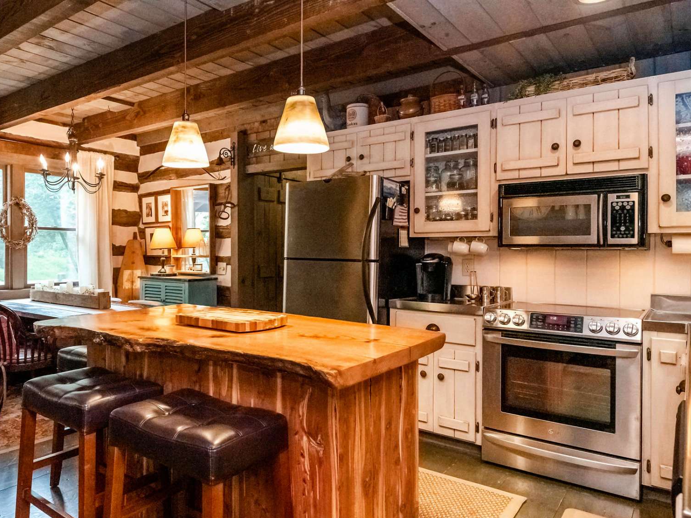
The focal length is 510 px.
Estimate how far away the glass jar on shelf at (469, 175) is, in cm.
336.1
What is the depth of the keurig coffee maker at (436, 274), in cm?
368.9
